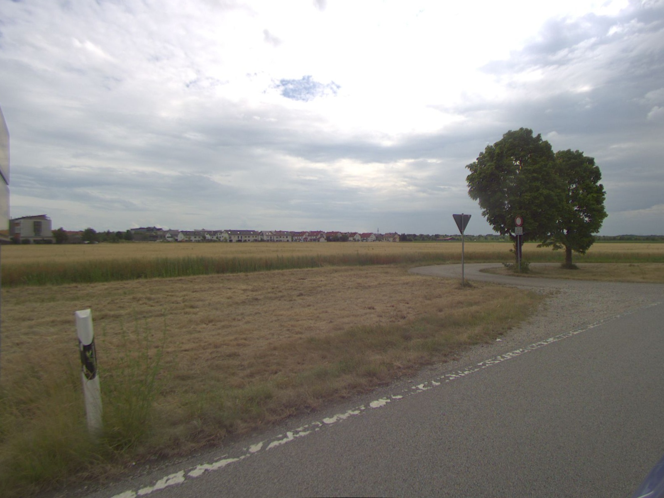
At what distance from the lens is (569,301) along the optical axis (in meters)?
11.3

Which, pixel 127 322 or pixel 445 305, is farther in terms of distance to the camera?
pixel 445 305

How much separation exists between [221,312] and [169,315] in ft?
3.68

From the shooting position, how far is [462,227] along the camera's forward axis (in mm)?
15330

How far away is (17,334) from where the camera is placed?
7780mm

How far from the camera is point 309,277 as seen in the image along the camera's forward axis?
58.4 ft

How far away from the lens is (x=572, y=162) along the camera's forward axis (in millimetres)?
27589

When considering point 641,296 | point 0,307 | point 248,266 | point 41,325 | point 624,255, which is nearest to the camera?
point 41,325

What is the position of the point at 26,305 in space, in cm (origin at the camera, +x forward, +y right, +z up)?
(1057, -755, -134)

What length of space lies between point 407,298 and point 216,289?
6.27 metres

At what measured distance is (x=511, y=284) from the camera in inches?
634

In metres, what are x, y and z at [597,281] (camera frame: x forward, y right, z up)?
(17.31, 11.49, -1.37)

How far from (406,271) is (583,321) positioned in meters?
16.3

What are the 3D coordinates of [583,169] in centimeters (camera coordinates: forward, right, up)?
(2744, 1728, 521)

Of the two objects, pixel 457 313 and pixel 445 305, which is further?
pixel 445 305

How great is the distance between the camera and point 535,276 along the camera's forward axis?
20196 millimetres

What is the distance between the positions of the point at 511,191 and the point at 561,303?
15888 millimetres

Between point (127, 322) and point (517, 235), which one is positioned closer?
point (127, 322)

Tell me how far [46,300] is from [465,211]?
1370 centimetres

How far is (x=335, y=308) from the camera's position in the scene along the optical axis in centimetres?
1038

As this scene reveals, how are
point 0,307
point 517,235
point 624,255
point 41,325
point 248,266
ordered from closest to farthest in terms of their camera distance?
point 41,325 → point 0,307 → point 248,266 → point 517,235 → point 624,255

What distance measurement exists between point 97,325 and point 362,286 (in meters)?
8.84

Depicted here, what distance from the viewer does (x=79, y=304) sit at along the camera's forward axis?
34.6 ft
